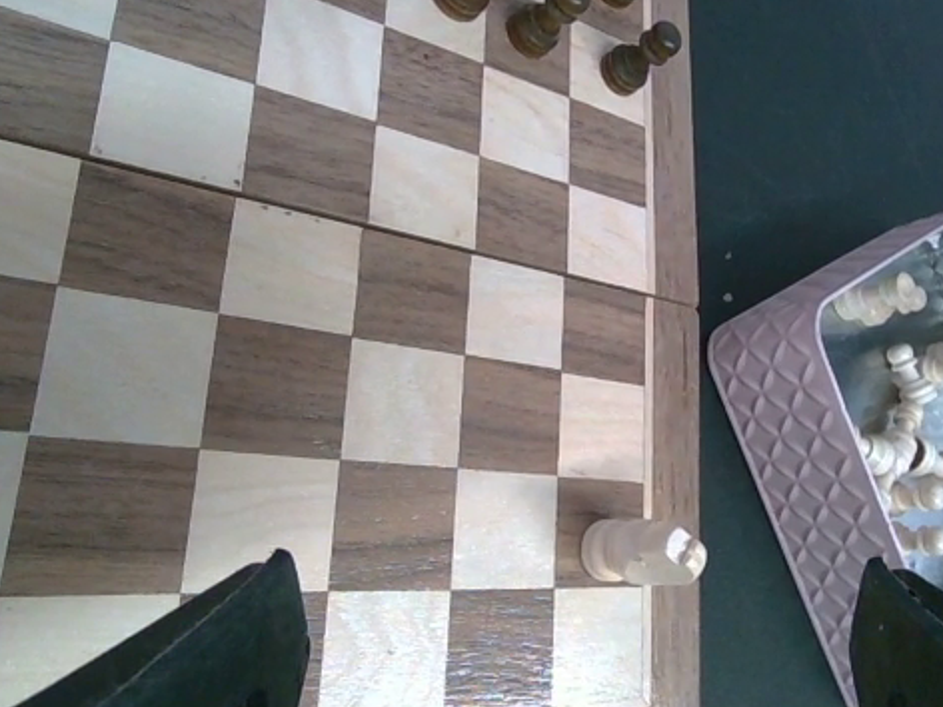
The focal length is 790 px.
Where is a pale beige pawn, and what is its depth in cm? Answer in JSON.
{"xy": [624, 552], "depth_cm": 20.1}
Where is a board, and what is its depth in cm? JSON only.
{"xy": [318, 274], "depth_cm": 18.7}
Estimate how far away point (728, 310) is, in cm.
30.5
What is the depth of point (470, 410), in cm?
20.4
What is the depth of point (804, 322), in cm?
25.7
